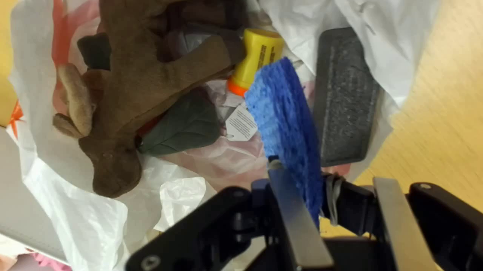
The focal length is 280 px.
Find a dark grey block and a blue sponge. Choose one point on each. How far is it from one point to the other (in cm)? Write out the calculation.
Dark grey block: at (348, 89), depth: about 23.7 cm
Blue sponge: at (277, 105), depth: about 14.5 cm
Gap in the image plane: about 7.6 cm
Depth gap = 23.7 - 14.5 = 9.2 cm
Straight-line distance = sqrt(gap in the image plane^2 + depth gap^2) = sqrt(7.6^2 + 9.2^2) = 11.9 cm
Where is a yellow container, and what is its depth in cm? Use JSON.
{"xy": [264, 41], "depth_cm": 23.9}
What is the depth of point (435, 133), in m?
0.28
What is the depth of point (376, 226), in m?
0.10
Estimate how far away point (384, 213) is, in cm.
9.7
